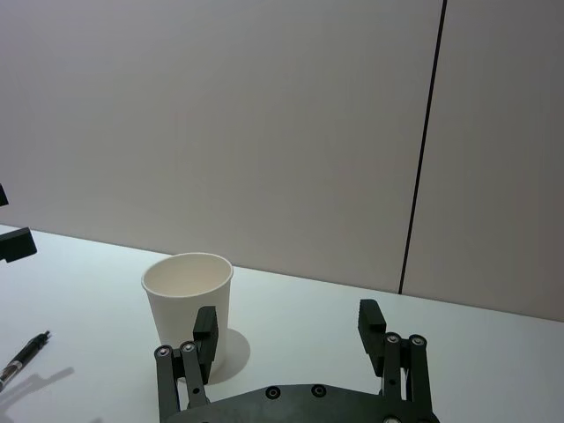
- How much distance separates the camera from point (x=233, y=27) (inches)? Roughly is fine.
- About 18 in.
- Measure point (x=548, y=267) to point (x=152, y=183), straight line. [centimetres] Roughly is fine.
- About 57 cm.
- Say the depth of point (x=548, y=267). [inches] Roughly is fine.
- About 17 in.
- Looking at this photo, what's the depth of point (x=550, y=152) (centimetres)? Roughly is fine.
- About 39 cm.
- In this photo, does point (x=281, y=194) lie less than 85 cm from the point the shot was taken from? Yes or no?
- Yes.
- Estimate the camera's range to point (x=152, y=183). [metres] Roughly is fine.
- About 0.57 m.
